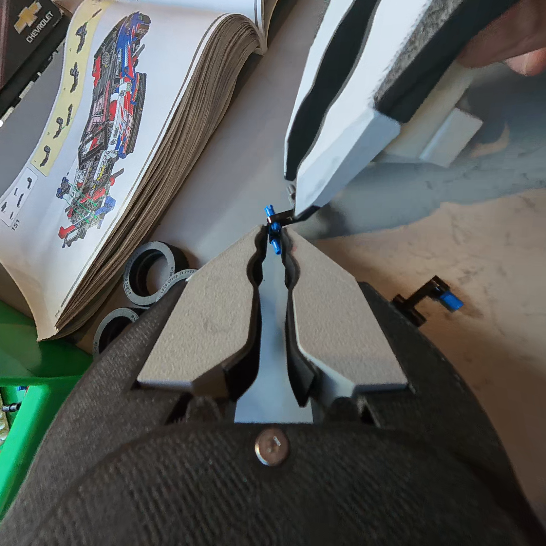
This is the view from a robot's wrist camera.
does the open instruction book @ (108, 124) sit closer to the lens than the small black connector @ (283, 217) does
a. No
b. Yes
a
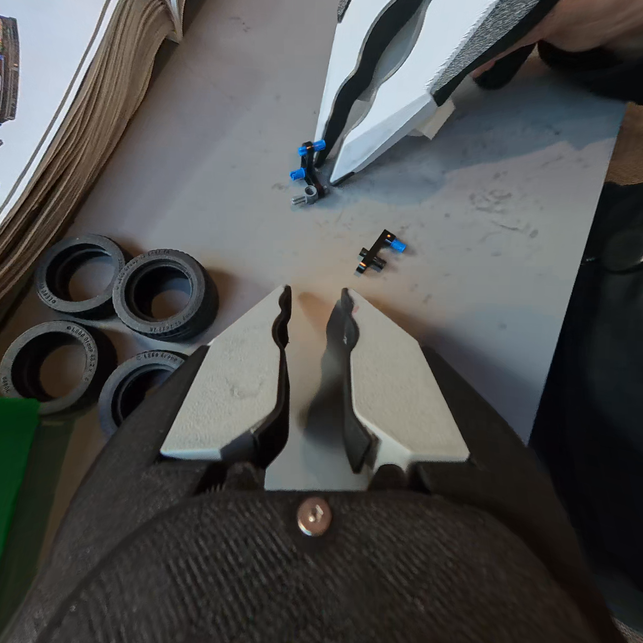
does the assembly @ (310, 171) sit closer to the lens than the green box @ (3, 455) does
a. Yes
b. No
b
